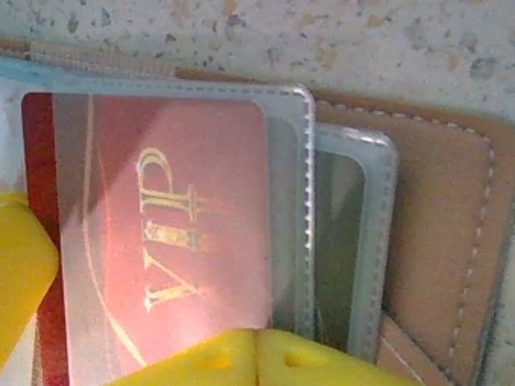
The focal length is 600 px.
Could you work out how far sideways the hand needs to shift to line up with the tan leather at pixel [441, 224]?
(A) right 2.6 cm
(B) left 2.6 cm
A
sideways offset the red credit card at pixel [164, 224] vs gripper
Left 1.6 cm
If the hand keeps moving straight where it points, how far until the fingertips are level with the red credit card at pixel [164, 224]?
1.3 cm
